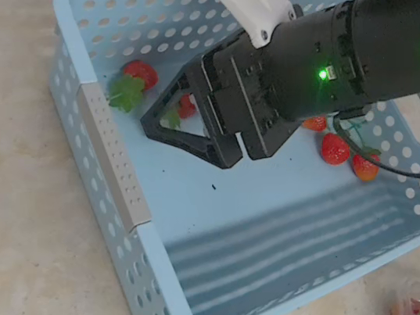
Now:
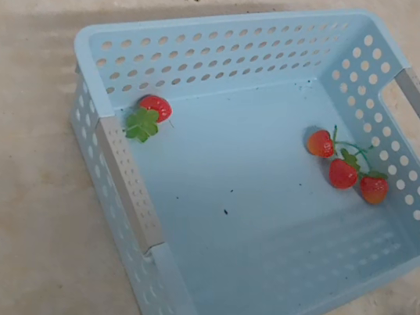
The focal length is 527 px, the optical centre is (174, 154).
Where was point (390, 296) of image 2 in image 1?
[381, 277]
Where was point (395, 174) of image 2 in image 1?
[388, 150]
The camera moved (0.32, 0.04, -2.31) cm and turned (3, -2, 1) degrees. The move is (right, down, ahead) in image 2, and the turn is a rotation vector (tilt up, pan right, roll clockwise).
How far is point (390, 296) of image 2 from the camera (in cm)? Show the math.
Match in image 1: (381, 277)
Lens distortion: small, but non-square pixels can throw off triangulation
Depth by eye ≈ 43.4 cm
